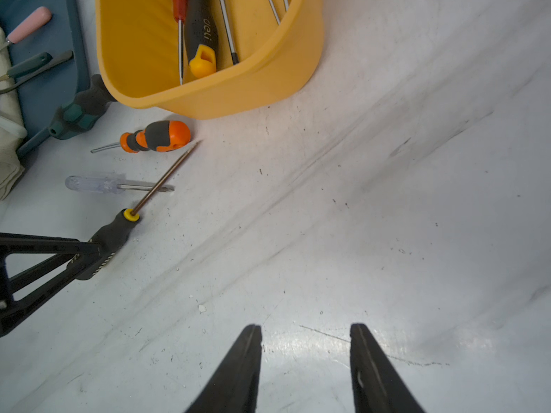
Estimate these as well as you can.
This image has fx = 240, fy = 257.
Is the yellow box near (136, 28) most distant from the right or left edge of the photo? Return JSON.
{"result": "right"}
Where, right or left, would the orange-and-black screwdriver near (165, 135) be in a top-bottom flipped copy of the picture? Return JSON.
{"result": "left"}
